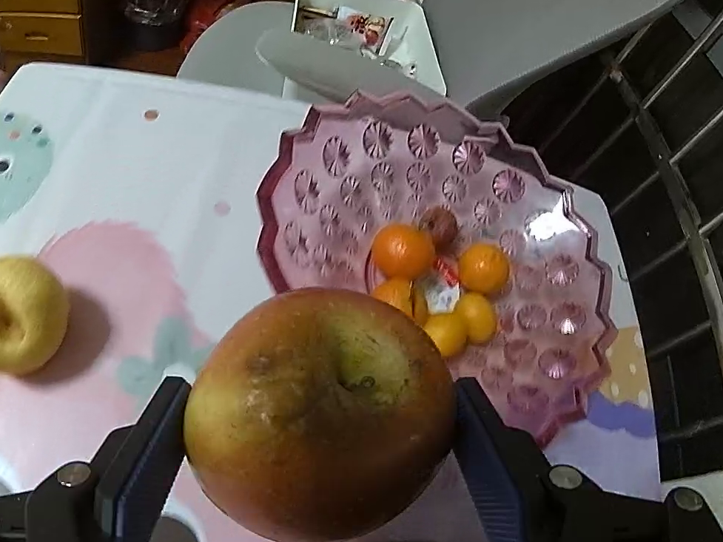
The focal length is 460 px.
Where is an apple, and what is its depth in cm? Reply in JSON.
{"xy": [323, 415], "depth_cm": 8.7}
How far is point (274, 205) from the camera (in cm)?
25.6
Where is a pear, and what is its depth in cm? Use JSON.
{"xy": [12, 313], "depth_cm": 20.6}
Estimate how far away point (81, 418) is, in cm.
23.5
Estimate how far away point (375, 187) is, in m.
0.346
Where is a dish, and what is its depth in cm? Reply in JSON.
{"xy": [340, 183], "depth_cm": 32.5}
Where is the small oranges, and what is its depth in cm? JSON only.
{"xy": [484, 268], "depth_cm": 32.1}
